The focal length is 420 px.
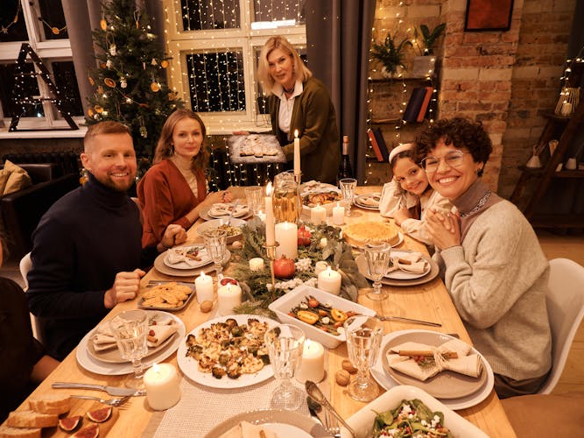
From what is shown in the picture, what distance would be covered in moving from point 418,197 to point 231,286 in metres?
1.33

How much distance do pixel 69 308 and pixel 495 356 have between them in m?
1.58

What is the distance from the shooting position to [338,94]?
411 centimetres

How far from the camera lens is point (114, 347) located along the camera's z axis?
119 cm

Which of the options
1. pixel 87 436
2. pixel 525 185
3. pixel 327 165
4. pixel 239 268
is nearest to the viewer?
pixel 87 436

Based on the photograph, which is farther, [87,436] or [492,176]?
[492,176]

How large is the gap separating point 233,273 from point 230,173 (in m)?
3.25

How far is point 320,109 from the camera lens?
342 cm

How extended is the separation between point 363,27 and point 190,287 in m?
3.29

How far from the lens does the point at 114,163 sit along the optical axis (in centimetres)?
185

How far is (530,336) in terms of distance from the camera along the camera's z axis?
1.47 metres

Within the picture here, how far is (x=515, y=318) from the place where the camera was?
1480 millimetres

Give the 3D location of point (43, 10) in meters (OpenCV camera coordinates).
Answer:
(-2.94, -2.47, 4.82)

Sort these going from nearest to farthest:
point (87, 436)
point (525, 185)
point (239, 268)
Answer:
point (87, 436), point (239, 268), point (525, 185)

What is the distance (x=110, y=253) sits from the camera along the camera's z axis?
1.83 m

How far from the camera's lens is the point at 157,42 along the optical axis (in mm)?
4223

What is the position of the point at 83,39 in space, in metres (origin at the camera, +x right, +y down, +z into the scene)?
(-2.22, -1.90, 4.35)

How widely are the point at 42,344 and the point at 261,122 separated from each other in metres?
3.70

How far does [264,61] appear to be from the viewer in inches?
133

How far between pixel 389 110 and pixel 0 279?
3.77 meters

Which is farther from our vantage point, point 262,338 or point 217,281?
point 217,281

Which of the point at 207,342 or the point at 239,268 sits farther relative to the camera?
the point at 239,268

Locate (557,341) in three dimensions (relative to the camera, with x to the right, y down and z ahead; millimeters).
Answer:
(958, 441, 1528)
